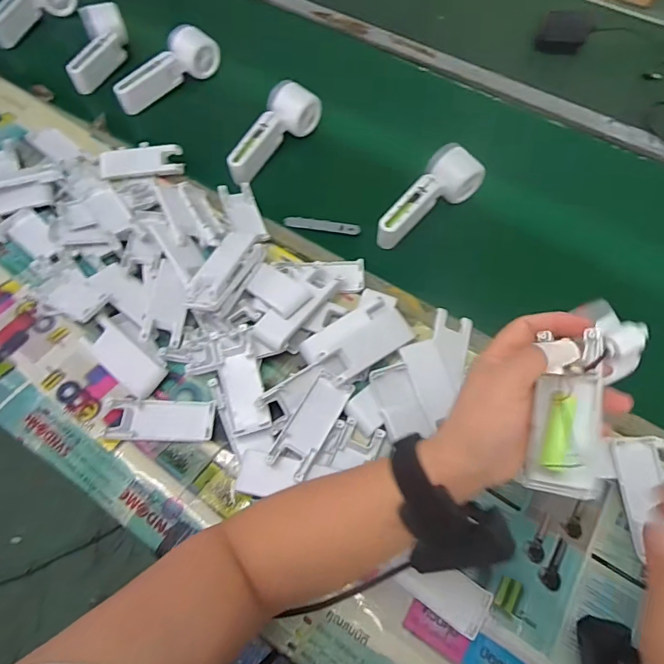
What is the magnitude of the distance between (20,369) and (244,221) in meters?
0.291

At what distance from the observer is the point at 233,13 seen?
79.9cm

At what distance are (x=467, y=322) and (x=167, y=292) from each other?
32.4 cm

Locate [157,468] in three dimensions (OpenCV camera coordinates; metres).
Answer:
(-0.163, 0.128, 0.423)

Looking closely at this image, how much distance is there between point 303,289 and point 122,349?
0.196 m

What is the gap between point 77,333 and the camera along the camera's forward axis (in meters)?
0.483

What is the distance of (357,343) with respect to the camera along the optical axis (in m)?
0.454

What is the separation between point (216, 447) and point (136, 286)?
0.201m

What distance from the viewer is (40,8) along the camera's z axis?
0.759 metres

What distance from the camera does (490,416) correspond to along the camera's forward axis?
275 millimetres

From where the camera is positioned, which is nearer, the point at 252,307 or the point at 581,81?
the point at 252,307

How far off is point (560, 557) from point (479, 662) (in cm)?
11.4

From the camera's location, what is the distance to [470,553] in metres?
0.322

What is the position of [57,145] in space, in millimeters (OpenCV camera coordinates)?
(-369, -251, 607)

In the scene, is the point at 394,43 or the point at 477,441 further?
the point at 394,43

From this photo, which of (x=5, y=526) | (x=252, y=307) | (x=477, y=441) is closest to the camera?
(x=477, y=441)

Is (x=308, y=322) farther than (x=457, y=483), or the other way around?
(x=308, y=322)

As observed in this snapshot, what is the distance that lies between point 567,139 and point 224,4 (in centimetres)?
63.4

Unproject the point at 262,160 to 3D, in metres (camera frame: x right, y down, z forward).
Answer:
(-0.093, -0.230, 0.607)

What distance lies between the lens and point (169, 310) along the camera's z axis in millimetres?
473

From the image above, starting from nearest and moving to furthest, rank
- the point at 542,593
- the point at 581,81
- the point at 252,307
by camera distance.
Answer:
the point at 542,593, the point at 252,307, the point at 581,81

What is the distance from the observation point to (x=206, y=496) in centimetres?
41.4

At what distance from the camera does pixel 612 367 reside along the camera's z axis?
0.968 ft
